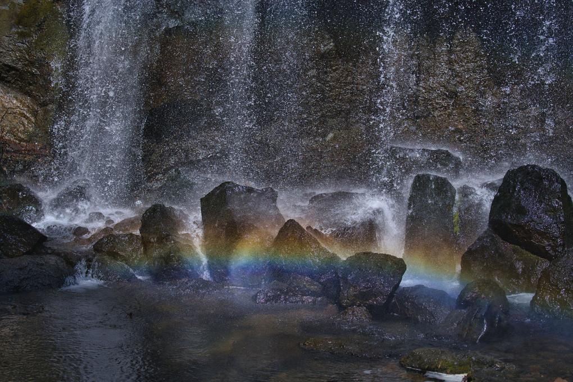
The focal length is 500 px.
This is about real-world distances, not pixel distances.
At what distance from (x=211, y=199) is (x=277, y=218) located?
114cm

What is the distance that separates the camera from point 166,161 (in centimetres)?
1102

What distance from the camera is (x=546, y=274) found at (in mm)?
6199

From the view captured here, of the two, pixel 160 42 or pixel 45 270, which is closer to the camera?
pixel 45 270

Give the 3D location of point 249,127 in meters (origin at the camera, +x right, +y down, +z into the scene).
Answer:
(-0.79, -1.37, 10.87)

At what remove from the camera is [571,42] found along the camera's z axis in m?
9.81

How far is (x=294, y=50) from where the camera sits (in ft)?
34.7

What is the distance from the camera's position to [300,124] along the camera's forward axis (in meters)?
10.7

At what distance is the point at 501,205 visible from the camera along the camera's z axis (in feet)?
24.1

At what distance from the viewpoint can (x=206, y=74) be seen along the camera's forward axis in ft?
35.4

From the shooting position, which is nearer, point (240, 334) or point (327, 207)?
point (240, 334)

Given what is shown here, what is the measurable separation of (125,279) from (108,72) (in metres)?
5.27

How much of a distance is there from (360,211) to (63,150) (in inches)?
254

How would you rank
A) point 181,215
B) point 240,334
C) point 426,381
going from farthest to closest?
point 181,215, point 240,334, point 426,381

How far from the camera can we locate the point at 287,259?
7105 mm

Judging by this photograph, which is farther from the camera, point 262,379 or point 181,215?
point 181,215

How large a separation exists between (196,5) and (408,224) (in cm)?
635

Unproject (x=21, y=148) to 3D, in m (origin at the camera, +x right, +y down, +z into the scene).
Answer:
(-5.59, -0.90, 10.61)

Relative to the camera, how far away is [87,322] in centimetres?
538

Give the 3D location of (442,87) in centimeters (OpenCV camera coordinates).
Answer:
(316, -210, 1017)

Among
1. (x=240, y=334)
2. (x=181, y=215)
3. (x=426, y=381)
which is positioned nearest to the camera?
(x=426, y=381)

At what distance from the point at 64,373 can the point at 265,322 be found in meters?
2.24

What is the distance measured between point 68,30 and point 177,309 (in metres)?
7.57
